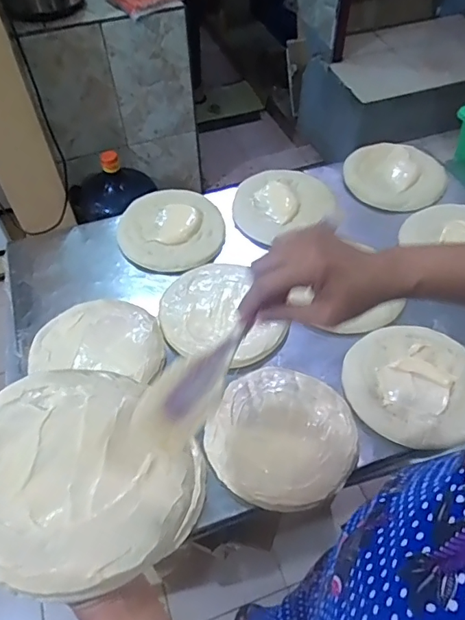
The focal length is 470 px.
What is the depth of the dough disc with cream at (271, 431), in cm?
64.6
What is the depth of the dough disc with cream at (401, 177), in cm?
97.2
